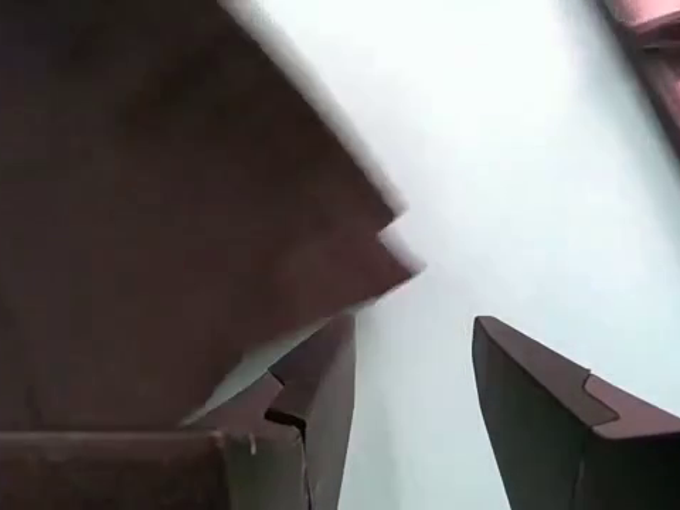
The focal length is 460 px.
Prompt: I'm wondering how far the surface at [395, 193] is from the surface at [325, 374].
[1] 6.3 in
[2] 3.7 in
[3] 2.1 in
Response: [1]

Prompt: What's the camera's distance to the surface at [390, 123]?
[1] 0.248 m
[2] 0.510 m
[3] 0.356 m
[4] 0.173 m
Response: [1]

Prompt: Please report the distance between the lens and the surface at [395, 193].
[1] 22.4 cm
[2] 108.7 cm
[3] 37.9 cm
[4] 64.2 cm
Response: [1]

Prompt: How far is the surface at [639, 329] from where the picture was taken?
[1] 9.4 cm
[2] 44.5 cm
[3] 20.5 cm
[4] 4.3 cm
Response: [3]

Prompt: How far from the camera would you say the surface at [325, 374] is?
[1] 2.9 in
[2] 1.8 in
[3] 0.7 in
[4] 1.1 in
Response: [1]

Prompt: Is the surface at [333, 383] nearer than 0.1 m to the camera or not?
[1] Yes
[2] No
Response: [1]

